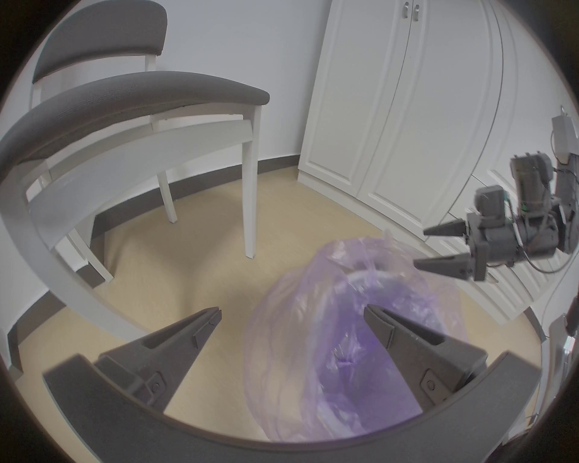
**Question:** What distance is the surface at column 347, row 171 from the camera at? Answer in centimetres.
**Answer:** 71.6 cm.

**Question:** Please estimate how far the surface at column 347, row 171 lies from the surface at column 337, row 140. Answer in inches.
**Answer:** 6.4 in.

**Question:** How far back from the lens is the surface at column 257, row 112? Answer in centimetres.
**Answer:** 23.2 cm.

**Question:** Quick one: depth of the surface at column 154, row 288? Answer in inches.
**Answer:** 13.5 in.

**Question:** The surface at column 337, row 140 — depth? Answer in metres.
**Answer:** 0.678 m.

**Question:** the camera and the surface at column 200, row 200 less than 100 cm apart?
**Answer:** Yep.

